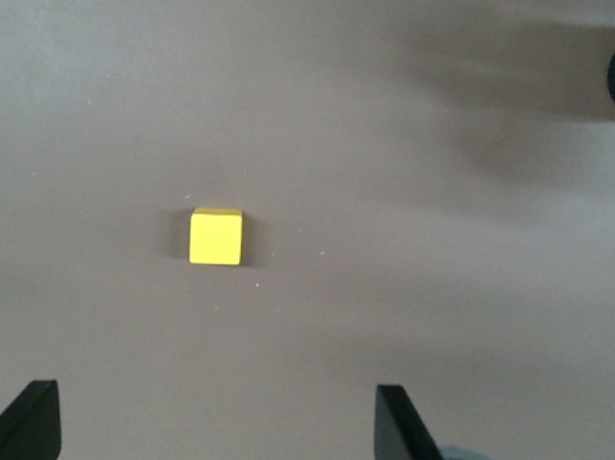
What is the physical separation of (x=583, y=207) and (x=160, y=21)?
1.604ft

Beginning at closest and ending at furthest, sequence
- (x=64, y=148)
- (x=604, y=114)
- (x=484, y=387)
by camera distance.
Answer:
1. (x=64, y=148)
2. (x=604, y=114)
3. (x=484, y=387)

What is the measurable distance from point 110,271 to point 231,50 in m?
0.268

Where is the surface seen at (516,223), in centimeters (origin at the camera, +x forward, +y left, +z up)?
(59.8, -22.3, 0.8)

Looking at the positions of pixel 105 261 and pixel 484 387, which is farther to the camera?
pixel 484 387

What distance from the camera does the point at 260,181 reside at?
56.6 centimetres

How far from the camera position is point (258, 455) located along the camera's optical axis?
616mm

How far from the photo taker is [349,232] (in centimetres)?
58.4

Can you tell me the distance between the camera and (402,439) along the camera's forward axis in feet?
0.407

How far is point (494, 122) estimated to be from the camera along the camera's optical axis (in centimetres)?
57.9

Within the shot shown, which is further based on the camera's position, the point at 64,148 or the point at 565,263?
the point at 565,263

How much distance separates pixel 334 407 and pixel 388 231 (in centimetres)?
20.7

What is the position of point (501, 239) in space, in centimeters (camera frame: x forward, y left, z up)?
(60.0, -20.7, -1.0)

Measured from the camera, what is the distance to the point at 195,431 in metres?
0.605

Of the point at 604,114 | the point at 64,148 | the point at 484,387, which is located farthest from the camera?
the point at 484,387

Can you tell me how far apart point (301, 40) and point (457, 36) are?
0.161m

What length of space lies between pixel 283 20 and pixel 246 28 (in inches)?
1.50

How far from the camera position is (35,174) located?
543 millimetres

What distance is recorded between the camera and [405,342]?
610 millimetres

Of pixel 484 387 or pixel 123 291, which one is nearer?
pixel 123 291

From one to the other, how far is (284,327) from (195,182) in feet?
0.606

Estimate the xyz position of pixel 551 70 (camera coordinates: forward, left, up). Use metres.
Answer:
(0.575, -0.253, 0.167)

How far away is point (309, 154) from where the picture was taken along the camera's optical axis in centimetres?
56.6
